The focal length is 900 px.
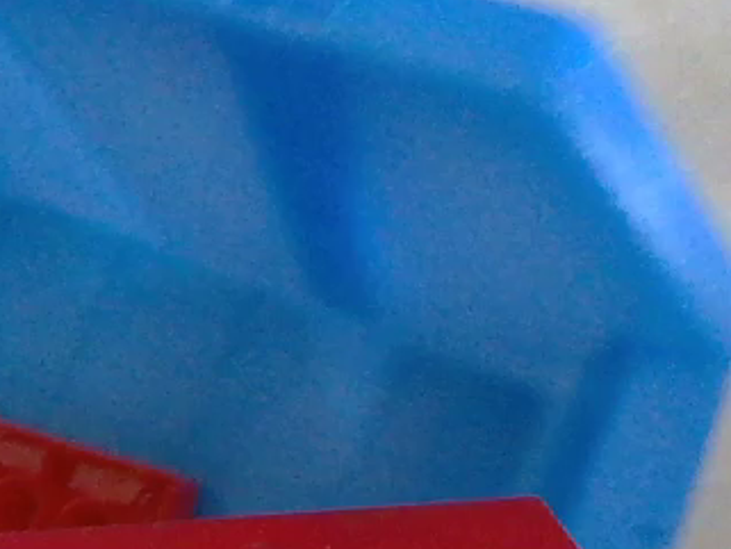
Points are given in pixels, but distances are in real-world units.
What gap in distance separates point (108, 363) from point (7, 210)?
0.048m

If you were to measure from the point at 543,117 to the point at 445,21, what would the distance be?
14 millimetres

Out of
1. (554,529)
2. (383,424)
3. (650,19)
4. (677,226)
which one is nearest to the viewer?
(554,529)

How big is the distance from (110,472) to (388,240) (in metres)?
0.073

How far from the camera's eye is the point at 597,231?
0.113m

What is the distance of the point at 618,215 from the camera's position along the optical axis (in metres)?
0.108

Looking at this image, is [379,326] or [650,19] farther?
[650,19]

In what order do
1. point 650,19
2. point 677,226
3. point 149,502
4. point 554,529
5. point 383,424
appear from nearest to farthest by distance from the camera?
point 554,529
point 677,226
point 149,502
point 383,424
point 650,19

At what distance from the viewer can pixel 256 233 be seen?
0.550ft

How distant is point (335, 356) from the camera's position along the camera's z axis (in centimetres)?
19.5

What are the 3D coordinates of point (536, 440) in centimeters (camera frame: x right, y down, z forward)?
(3.5, 3.4, 18.7)

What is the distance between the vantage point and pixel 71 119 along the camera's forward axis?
0.149 m

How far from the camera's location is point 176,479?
0.169 m

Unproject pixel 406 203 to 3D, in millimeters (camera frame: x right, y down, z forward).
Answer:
(5, -10, 128)

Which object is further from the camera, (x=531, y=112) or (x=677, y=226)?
(x=677, y=226)

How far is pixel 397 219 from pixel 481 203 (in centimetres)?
1.9

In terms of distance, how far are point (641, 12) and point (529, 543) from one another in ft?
0.540

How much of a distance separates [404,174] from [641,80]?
4.51 inches

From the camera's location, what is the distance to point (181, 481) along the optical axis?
172mm

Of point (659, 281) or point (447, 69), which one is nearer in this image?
point (447, 69)

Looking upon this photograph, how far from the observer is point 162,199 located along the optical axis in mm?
170

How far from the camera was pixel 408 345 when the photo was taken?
0.637 feet

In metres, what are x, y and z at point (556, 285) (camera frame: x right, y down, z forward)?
(0.027, 0.002, 0.134)
